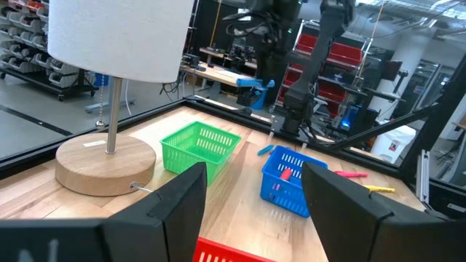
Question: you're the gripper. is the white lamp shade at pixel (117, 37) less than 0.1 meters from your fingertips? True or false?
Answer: false

